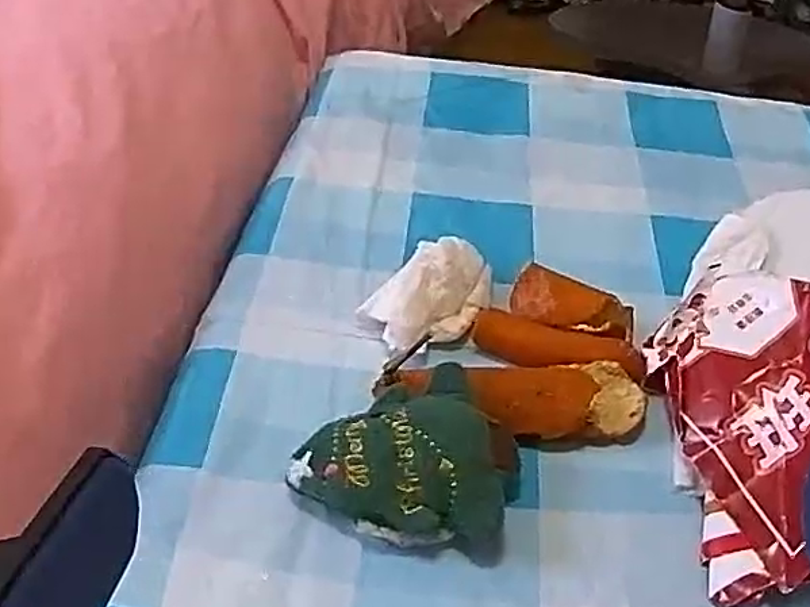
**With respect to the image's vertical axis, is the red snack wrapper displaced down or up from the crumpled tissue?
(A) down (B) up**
(A)

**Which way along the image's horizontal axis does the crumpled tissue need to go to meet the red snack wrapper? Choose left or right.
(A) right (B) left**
(A)

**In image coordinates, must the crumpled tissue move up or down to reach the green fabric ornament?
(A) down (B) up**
(A)

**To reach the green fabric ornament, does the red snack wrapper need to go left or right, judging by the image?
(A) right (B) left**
(B)

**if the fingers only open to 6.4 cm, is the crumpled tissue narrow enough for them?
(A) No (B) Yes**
(B)

